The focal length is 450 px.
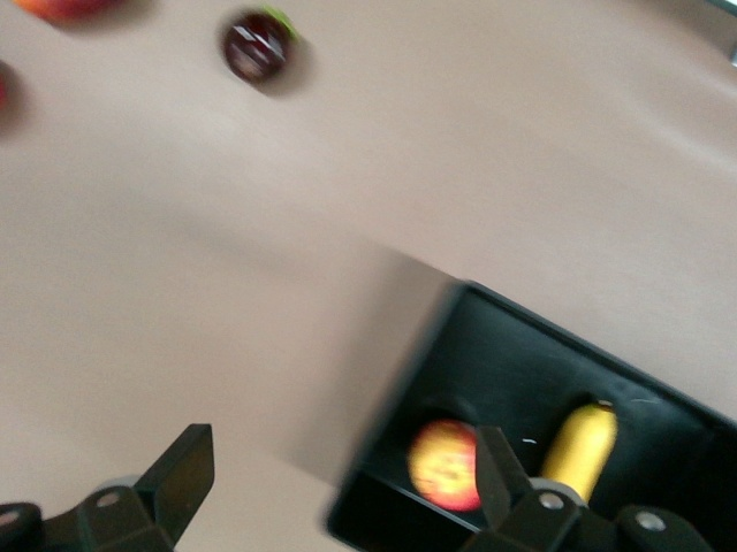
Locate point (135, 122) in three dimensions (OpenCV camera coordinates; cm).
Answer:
(-23.2, -15.6, 43.4)

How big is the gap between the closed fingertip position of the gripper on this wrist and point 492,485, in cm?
5.8

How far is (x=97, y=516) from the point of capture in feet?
0.321

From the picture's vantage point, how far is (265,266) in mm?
441

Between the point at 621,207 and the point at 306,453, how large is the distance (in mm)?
392

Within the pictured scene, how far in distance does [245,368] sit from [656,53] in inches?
19.14

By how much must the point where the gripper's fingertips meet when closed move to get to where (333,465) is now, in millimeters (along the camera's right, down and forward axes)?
(-30, 130, 299)

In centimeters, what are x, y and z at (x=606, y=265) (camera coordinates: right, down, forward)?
(22.1, -1.5, 41.9)

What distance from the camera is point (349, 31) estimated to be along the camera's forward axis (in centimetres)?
41.0

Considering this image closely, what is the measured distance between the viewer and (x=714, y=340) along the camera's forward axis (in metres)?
0.421

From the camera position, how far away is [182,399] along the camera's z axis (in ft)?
1.527

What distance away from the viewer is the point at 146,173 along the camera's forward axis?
439mm

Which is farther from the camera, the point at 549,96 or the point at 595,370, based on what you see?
the point at 595,370

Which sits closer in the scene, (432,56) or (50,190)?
(432,56)

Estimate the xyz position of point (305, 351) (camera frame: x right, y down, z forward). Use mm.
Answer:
(-67, 71, 449)

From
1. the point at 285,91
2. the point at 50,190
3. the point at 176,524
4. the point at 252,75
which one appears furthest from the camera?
the point at 50,190

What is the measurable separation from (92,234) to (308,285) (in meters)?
0.227

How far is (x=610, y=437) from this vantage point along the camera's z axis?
440 millimetres

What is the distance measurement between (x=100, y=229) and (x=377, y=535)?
39.8cm

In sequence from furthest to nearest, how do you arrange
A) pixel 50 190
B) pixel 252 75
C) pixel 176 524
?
1. pixel 50 190
2. pixel 252 75
3. pixel 176 524

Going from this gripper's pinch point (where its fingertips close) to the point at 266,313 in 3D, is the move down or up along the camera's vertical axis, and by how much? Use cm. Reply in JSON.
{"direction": "up", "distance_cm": 3.0}

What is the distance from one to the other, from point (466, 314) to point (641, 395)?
0.619ft

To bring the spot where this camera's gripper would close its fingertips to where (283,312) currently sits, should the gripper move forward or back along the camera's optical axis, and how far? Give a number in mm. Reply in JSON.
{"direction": "forward", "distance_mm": 282}

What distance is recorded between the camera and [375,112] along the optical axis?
16.41 inches

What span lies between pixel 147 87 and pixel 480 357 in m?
0.416

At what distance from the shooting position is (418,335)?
0.439 meters

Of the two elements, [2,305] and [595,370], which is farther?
[2,305]
